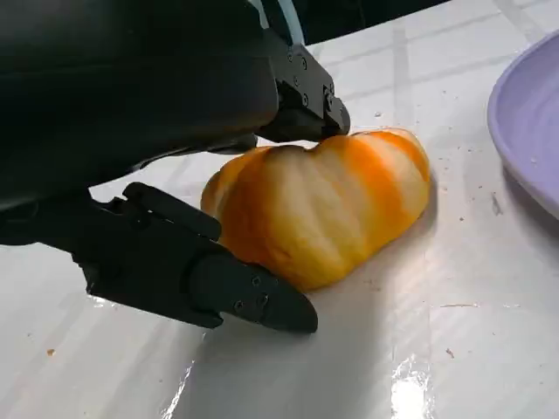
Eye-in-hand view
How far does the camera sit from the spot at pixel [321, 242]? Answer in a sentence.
The camera is 12.8 cm from the spot at pixel [321, 242].
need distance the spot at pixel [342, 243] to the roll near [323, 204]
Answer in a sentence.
They're about 1.7 cm apart.
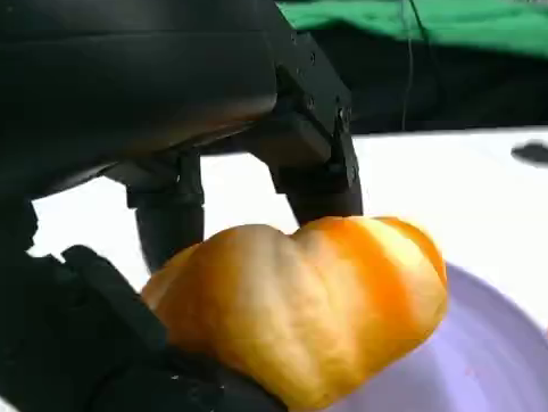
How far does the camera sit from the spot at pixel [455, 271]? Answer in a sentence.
The camera is 24.1 cm from the spot at pixel [455, 271].
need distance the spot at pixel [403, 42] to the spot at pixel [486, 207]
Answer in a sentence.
They're about 40.8 cm apart.
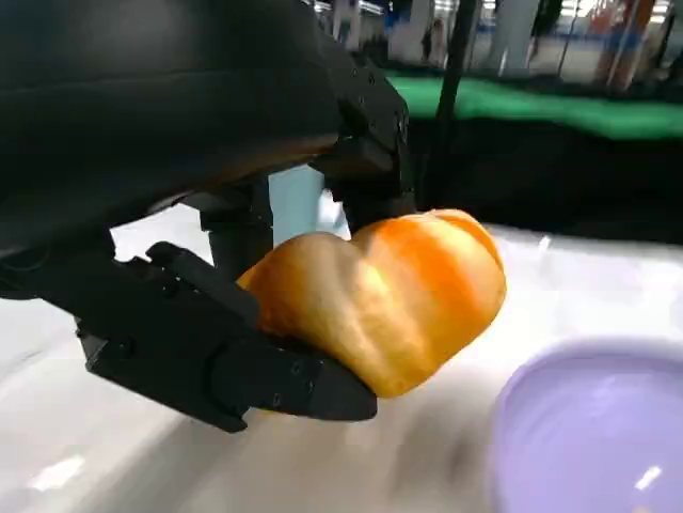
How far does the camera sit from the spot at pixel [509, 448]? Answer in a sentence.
The camera is 17.3 cm from the spot at pixel [509, 448].
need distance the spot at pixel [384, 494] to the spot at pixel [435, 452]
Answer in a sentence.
They're about 3.3 cm apart.
